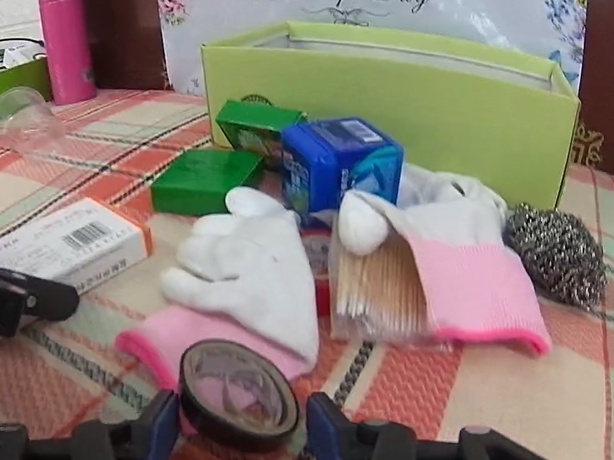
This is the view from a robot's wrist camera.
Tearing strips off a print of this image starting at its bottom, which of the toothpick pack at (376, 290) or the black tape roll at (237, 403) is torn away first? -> The black tape roll.
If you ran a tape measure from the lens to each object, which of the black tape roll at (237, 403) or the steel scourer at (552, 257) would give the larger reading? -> The steel scourer.
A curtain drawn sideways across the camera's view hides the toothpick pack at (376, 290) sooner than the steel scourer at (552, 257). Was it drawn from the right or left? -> Left.
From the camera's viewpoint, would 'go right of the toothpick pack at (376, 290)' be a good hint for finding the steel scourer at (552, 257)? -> Yes.
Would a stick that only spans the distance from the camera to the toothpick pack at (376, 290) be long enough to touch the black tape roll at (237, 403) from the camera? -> Yes.
